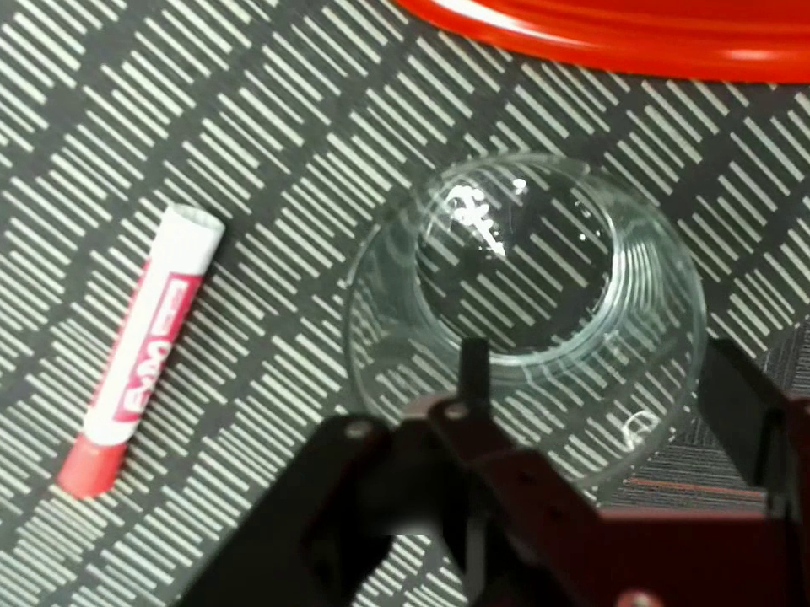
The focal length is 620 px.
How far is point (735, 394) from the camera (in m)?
0.14
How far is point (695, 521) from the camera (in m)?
0.10
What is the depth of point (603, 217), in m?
0.21
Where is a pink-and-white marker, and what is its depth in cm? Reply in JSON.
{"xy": [189, 230], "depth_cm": 20.5}
